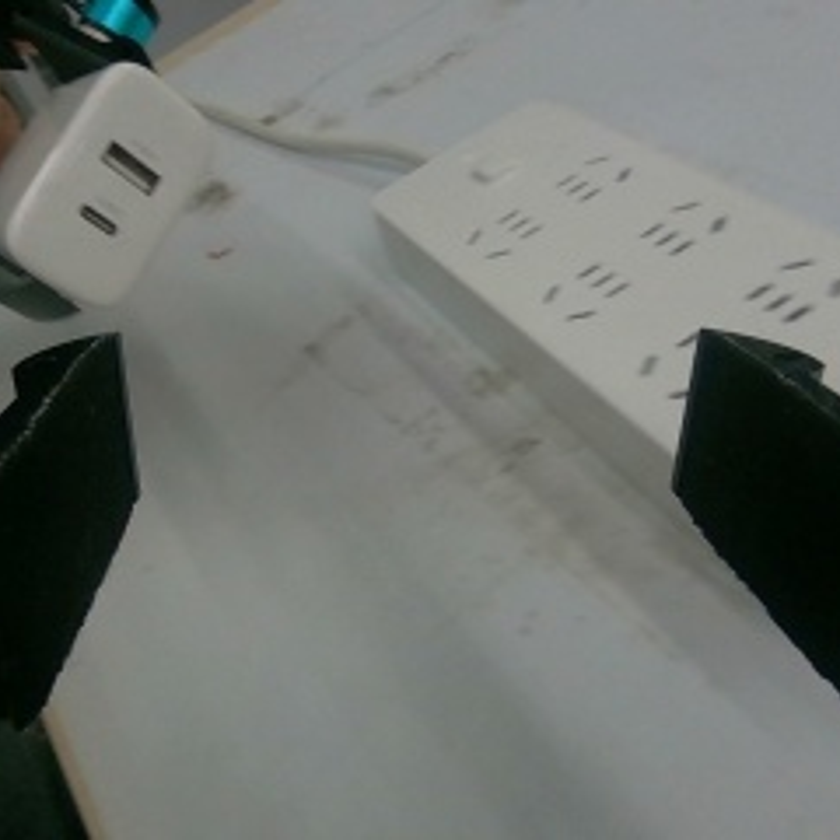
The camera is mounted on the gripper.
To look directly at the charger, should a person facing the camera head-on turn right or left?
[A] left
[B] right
B
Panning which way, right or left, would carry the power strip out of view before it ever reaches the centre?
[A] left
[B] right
A
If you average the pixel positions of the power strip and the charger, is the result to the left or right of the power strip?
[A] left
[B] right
A
